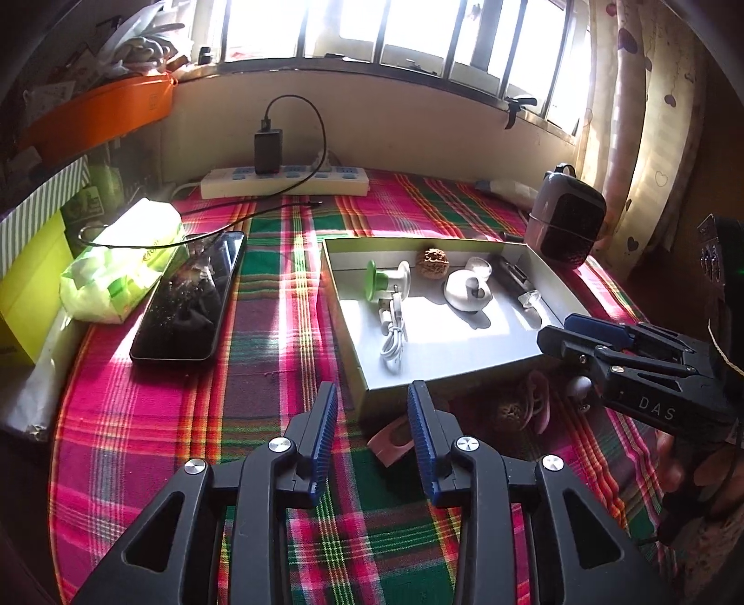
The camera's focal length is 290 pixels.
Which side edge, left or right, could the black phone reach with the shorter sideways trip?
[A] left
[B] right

A

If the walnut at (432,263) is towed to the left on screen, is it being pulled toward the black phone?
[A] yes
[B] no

A

